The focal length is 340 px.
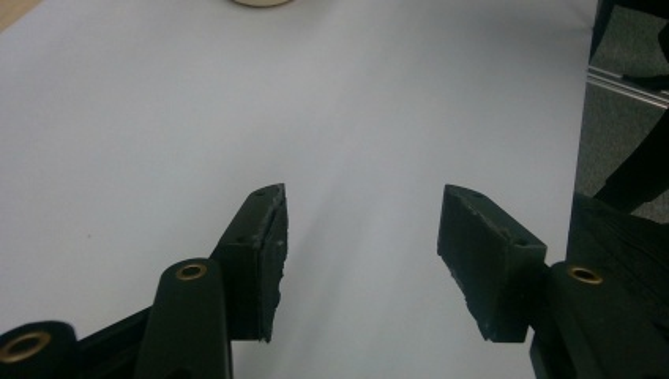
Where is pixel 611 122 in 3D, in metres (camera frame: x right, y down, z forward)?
(0.959, -0.234, 1.177)

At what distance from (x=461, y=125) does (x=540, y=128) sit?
0.07 metres

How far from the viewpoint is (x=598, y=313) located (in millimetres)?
56

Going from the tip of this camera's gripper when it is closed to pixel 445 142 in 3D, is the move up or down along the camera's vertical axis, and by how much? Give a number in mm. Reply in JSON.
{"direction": "up", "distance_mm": 45}

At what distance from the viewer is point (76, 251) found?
8.73 inches

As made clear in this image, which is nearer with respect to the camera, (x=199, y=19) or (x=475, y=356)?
(x=475, y=356)

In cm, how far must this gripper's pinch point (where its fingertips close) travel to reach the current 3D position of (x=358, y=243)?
12.5

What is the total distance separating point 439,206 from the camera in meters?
0.25

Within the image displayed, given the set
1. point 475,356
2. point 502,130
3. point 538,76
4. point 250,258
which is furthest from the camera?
point 538,76

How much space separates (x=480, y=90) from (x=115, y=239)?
309 millimetres

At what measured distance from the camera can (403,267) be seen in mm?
229

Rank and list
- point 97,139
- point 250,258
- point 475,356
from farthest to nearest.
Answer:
1. point 97,139
2. point 475,356
3. point 250,258

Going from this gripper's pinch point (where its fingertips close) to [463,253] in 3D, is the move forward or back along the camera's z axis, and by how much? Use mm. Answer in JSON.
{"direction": "back", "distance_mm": 26}

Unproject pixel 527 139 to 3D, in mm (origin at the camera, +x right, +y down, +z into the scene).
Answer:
(159, -41, 281)

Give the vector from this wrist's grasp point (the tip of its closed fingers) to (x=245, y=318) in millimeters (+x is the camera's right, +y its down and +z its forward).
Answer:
(-29, 20, -40)

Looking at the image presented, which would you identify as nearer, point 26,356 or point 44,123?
point 26,356

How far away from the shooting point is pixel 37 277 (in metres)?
0.21

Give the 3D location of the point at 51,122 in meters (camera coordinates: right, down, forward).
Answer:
(-0.221, -0.053, 0.265)

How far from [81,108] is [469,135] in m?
0.31

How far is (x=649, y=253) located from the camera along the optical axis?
316 millimetres

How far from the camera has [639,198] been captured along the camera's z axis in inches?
17.59

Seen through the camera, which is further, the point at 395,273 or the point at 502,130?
the point at 502,130

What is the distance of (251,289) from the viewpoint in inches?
2.85

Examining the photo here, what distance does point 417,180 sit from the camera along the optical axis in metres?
0.26

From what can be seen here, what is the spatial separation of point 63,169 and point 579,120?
1.359 feet

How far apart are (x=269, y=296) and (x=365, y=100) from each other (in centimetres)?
23.7

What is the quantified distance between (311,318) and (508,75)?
10.75 inches
